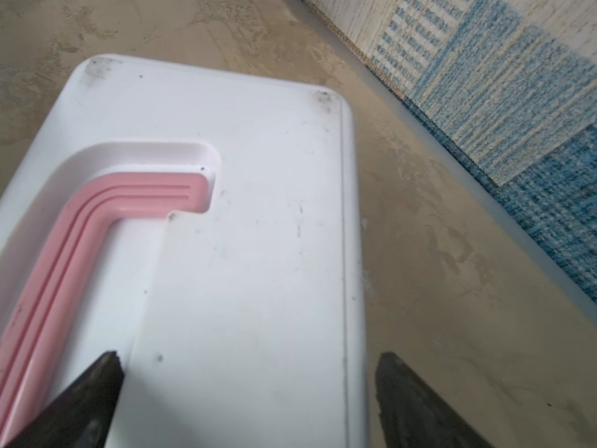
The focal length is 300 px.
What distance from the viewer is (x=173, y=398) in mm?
83

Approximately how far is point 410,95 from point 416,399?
0.346 metres

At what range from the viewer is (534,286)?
0.931ft

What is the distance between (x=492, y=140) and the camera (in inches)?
12.62

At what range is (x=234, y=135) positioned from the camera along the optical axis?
0.124 m

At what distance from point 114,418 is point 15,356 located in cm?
3.8

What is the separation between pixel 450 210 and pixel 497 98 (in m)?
0.106

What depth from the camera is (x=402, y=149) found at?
1.041ft

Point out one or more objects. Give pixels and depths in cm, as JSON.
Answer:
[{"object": "pink handle", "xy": [68, 264], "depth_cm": 9.3}]

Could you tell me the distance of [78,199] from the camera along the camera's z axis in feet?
0.331

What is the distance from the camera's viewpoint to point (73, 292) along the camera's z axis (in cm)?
9.1

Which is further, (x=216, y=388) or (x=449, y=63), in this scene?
(x=449, y=63)

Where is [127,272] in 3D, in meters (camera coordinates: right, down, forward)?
(-0.061, 0.016, 0.100)

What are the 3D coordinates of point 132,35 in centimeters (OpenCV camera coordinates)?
(-19.3, -20.4, 31.0)

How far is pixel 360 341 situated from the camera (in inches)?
4.07

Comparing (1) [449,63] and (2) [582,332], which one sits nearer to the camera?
(2) [582,332]

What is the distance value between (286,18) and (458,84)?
0.215 meters

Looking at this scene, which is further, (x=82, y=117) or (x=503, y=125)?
(x=503, y=125)
